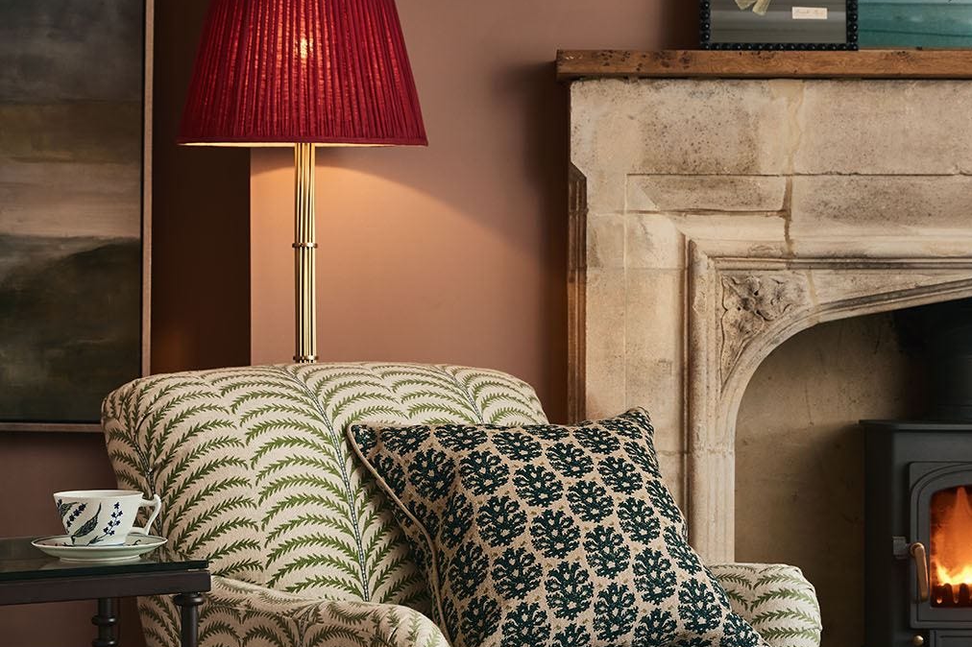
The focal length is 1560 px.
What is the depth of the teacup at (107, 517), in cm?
202.5
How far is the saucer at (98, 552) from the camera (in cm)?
200.8
